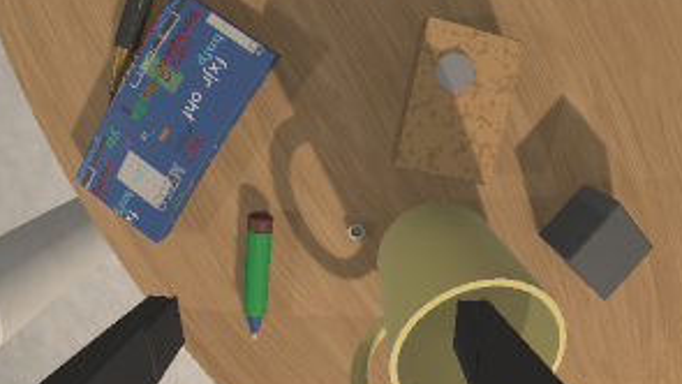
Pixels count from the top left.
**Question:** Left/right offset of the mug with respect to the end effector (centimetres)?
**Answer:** 4.3 right

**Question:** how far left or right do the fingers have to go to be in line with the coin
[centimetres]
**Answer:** 6.3 right

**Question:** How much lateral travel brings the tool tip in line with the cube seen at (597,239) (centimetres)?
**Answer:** 15.1 right

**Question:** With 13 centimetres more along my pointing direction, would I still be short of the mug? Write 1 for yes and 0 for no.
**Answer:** 0

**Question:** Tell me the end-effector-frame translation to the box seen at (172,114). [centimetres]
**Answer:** 9.3 left, then 5.3 up, then 13.6 forward

